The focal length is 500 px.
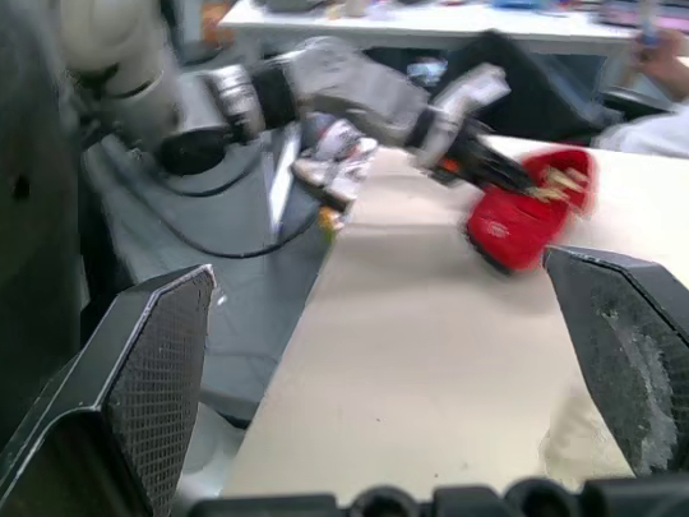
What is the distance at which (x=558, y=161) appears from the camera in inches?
18.03

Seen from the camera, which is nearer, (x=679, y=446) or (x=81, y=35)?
(x=679, y=446)

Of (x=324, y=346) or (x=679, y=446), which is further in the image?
(x=324, y=346)

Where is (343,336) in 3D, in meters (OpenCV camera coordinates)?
(-0.001, 0.060, 0.387)

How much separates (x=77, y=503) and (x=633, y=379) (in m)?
0.078

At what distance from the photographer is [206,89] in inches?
15.33

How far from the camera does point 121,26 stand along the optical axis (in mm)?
288

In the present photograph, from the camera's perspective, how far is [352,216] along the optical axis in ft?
1.626

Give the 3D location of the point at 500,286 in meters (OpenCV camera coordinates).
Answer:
(0.133, 0.023, 0.425)

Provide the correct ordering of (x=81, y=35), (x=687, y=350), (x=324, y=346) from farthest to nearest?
(x=324, y=346) > (x=81, y=35) > (x=687, y=350)

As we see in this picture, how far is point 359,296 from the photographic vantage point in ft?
1.366

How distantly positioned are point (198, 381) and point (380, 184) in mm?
464

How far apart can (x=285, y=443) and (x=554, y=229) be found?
27.9 cm

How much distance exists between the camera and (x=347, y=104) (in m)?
0.429

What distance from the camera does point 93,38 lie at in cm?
28.1

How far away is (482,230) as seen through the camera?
428 millimetres

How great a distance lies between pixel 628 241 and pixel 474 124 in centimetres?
18.7

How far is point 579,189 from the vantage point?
0.435 metres

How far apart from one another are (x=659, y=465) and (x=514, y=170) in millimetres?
414

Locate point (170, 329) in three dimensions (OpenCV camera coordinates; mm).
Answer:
(-28, 11, 80)

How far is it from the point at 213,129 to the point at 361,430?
24.7 centimetres

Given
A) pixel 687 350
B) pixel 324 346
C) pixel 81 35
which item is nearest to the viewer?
pixel 687 350

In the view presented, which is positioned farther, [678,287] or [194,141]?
[194,141]
